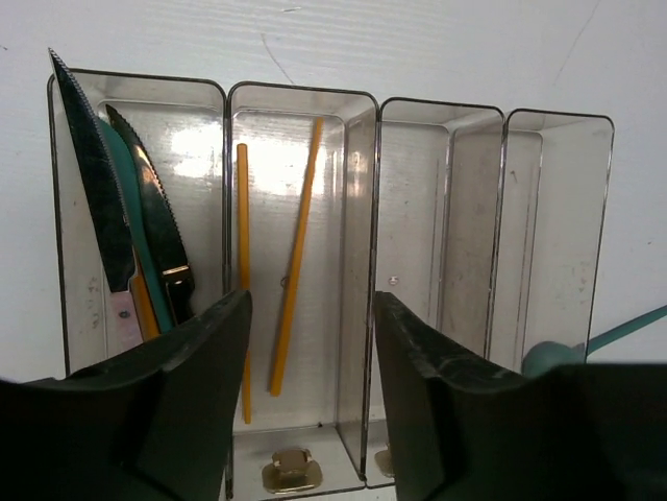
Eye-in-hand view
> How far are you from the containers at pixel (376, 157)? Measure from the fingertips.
Around 0.104 m
